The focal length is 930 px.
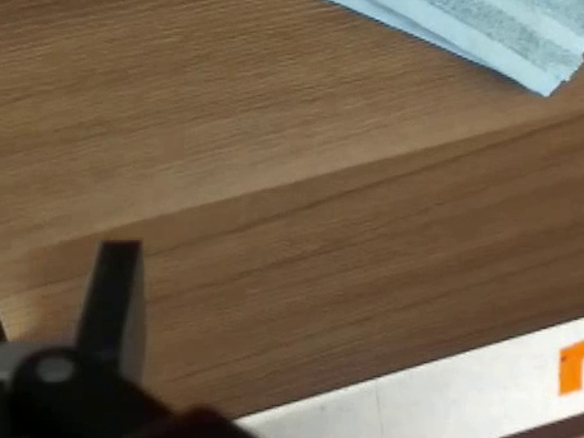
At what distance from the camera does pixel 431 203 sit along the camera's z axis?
0.572m

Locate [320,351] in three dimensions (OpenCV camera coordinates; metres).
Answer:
(0.018, 0.086, 0.614)

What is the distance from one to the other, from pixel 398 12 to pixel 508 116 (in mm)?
106

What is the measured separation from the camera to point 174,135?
498 millimetres

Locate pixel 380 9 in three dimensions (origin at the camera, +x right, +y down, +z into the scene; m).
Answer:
(0.046, -0.111, 0.488)

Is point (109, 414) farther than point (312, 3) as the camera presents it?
No

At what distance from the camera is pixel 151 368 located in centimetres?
58.1

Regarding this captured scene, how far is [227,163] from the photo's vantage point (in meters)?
0.518

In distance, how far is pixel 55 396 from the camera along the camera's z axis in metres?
0.109

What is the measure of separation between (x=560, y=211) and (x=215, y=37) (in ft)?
0.856

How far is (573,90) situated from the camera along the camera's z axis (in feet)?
1.823

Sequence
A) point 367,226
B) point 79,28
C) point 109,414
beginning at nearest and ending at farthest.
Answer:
point 109,414
point 79,28
point 367,226

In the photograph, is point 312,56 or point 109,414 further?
point 312,56

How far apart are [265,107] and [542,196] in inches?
7.76

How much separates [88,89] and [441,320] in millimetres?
290

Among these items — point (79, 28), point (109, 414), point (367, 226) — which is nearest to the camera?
point (109, 414)

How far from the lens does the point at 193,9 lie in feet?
1.525

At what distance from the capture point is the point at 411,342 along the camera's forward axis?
631mm

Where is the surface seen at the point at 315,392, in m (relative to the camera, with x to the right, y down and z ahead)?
(0.015, 0.116, 0.634)

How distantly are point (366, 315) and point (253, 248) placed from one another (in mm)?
99

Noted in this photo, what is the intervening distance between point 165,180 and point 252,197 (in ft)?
0.172

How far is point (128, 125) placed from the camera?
48.5 centimetres
